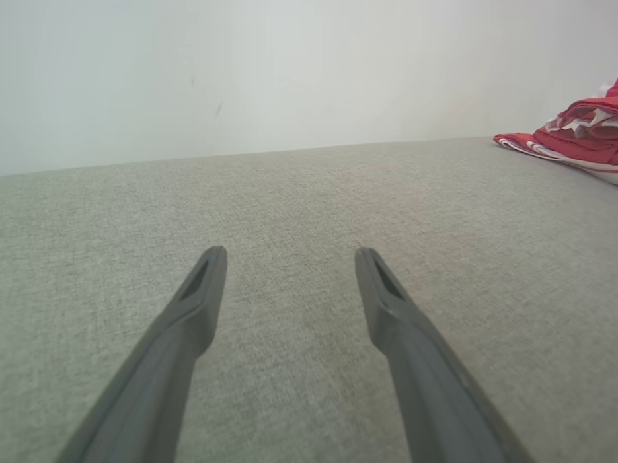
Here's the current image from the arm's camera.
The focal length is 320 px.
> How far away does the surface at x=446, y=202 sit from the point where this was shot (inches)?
9.0 inches, roughly.
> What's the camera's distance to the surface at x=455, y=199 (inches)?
I'd say 9.3 inches.
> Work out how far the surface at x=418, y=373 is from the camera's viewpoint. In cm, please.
Looks like 6.8 centimeters.
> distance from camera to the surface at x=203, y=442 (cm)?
Looks like 7.7 centimeters.
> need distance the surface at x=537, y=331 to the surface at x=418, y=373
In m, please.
0.098 meters or so.
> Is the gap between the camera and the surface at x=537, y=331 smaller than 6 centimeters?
No.
